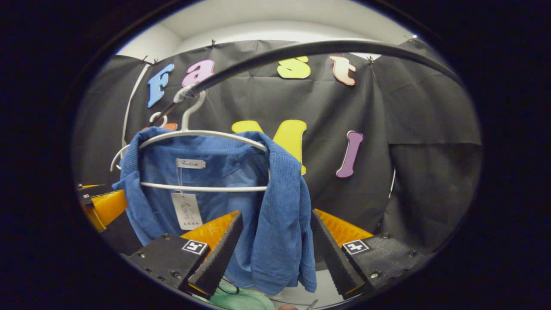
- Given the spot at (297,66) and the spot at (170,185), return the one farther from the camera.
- the spot at (297,66)
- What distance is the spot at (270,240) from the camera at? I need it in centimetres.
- ~16.1 cm
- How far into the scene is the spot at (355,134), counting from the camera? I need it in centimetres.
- ~66.3 cm
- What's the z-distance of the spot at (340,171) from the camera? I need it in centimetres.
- ~66.8 cm
